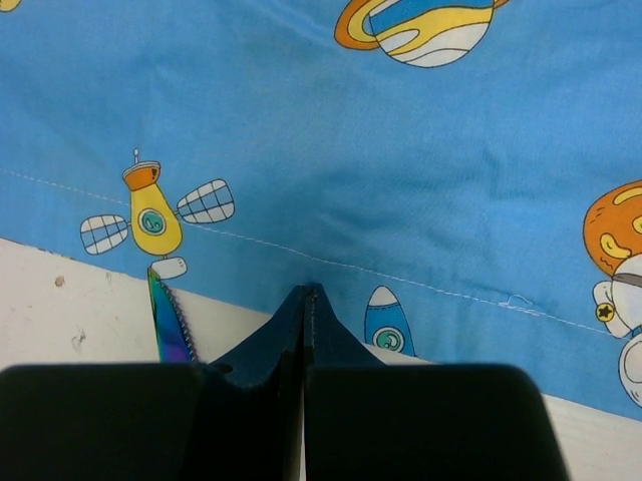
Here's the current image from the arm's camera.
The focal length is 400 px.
In the comparison between pixel (618, 278) and pixel (116, 318), the closer to the camera is pixel (618, 278).
Between pixel (184, 84) and pixel (90, 271), the one closer to the camera is pixel (184, 84).
Pixel (573, 166) sits 12.8 centimetres from the camera.
The distance between the lens and pixel (182, 59) is 14.1 centimetres.
The actual distance between pixel (182, 59) and pixel (0, 128) is close to 8.4 centimetres.
The distance from pixel (184, 84) to pixel (90, 271) is 8.7 centimetres.
